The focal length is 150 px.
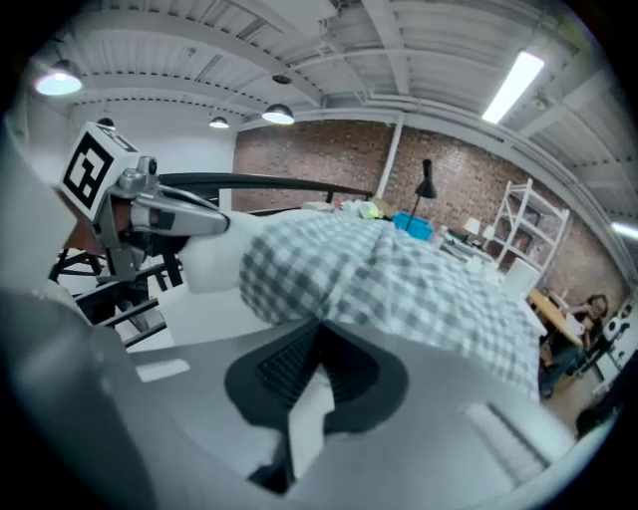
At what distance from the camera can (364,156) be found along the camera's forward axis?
8.739 feet

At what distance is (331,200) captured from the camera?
1563 millimetres

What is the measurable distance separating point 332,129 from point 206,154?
14.970 ft

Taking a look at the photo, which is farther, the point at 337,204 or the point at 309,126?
the point at 309,126

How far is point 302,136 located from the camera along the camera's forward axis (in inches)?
128.72

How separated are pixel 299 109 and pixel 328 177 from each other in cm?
216.6

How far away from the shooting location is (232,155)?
4.97 metres

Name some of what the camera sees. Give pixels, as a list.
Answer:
- pillowcase (399, 280)

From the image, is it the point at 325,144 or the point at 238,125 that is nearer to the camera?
the point at 325,144

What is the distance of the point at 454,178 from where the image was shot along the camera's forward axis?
191.1cm

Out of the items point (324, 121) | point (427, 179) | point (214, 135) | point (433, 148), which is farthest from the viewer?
point (214, 135)

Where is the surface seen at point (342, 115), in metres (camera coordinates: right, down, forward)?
(0.460, -2.869, 2.582)

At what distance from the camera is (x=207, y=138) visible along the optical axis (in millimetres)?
3796

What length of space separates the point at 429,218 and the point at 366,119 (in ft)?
7.50

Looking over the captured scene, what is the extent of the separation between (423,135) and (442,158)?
52.8 centimetres

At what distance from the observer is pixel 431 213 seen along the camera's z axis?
2.28 meters

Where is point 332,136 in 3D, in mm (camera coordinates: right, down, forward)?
(255, -2479, 2886)

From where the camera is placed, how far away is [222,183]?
625 millimetres
